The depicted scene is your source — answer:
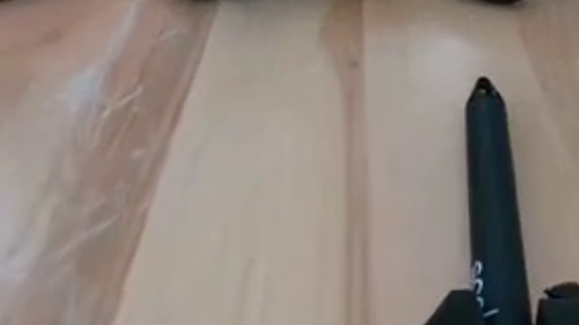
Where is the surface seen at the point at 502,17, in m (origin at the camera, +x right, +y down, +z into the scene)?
(0.064, -0.044, 0.195)

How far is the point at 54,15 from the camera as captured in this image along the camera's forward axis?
24.2 cm

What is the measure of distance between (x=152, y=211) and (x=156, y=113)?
3.9 cm

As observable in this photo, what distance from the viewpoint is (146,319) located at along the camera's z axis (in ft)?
0.416

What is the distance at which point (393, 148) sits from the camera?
153 millimetres

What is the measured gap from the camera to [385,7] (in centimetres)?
21.1

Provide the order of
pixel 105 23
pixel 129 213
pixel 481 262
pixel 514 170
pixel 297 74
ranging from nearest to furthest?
pixel 481 262 → pixel 514 170 → pixel 129 213 → pixel 297 74 → pixel 105 23

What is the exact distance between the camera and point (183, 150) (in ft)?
0.551

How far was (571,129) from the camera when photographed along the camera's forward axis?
0.481 feet

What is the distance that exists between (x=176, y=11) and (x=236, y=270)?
124mm

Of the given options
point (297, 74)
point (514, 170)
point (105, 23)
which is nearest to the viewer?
point (514, 170)

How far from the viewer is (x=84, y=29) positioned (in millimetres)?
230

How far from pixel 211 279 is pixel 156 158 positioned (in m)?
0.045

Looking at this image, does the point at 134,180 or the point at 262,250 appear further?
the point at 134,180

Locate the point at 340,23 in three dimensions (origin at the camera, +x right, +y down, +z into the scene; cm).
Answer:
(1.6, -4.2, 20.7)

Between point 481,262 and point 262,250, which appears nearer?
point 481,262

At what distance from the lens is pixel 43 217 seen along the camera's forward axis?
6.15 inches

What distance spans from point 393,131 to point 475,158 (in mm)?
29

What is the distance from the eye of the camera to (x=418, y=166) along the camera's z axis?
0.482ft

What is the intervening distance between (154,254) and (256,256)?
0.021 meters

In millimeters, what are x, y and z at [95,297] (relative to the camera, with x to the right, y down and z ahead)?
(-35, 26, 134)

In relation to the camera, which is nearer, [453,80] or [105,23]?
[453,80]
